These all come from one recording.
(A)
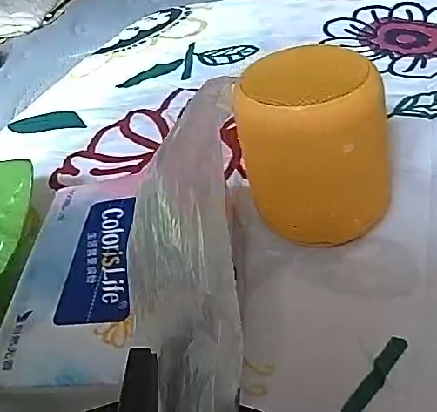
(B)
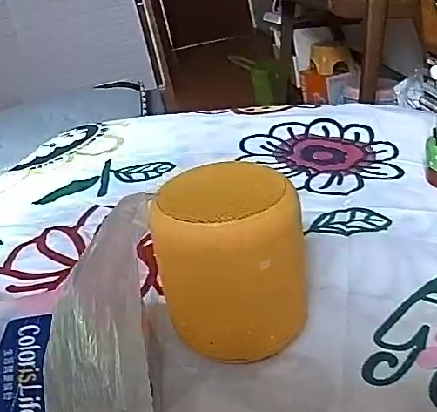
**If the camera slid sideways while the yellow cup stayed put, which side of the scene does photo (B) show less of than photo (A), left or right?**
left

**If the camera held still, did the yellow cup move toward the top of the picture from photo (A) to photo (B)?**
no

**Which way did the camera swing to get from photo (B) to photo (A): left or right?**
left

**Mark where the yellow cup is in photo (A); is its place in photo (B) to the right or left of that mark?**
left

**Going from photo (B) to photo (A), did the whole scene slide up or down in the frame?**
up

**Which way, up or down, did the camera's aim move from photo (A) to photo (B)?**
up

